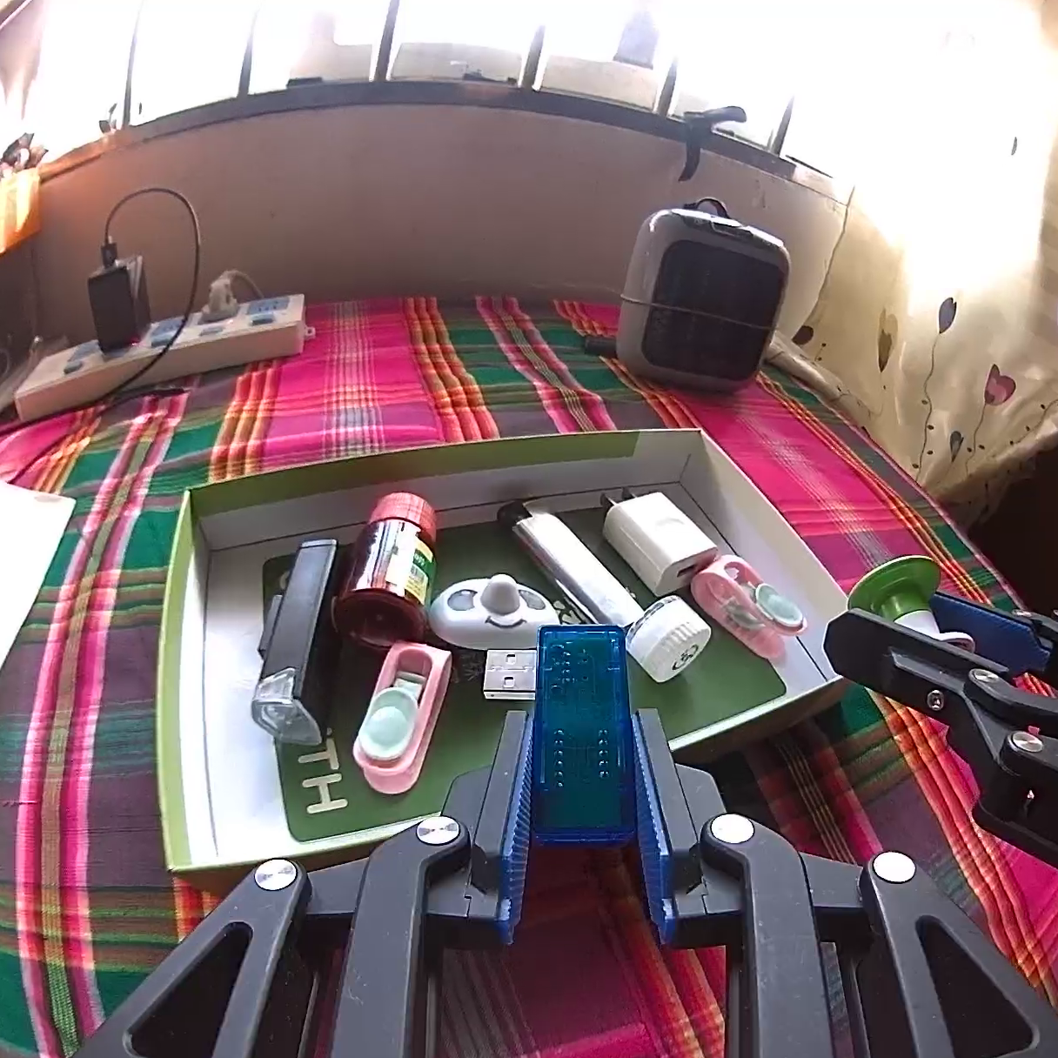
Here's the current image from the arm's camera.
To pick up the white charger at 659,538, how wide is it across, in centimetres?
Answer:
4.2 centimetres
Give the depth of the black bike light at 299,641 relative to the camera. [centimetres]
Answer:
14.5 centimetres
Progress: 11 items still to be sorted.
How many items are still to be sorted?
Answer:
11 items
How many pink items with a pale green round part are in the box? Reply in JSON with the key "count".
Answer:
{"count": 2}
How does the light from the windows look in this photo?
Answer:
It is very bright and overexposed, washing out the view outside.
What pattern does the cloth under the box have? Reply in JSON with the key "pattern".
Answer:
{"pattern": "plaid"}
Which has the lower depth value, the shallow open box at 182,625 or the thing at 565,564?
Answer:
The shallow open box
